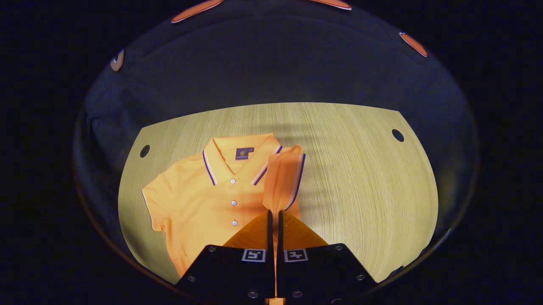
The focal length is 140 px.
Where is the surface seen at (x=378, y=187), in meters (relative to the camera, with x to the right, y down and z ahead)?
(0.218, 0.074, 0.210)

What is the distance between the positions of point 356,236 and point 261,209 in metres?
0.181

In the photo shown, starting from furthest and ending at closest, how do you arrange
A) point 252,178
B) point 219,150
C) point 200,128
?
point 200,128 → point 219,150 → point 252,178

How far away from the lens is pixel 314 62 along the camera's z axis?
8.92 inches

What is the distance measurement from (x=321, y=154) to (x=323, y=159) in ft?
0.046

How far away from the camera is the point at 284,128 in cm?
31.2

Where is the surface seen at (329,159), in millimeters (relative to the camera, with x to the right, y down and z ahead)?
(114, 8, 256)

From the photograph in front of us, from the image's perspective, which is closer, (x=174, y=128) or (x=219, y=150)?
(x=219, y=150)

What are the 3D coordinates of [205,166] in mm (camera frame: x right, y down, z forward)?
(-136, 24, 255)

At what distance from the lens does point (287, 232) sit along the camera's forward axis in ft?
0.323

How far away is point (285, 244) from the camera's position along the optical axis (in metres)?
0.081

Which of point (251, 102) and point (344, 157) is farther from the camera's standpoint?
point (251, 102)

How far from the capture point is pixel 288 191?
14.8 centimetres

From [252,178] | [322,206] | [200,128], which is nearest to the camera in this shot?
[322,206]

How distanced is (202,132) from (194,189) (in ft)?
0.563

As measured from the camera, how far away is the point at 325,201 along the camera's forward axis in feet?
0.686

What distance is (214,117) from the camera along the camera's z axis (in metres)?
0.346

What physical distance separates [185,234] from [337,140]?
39.0 centimetres

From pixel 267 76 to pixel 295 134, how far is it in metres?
0.175

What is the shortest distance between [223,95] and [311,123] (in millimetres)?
247

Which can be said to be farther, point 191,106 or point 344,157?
point 191,106

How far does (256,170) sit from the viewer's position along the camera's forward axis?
9.65 inches

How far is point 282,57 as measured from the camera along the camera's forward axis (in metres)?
0.221
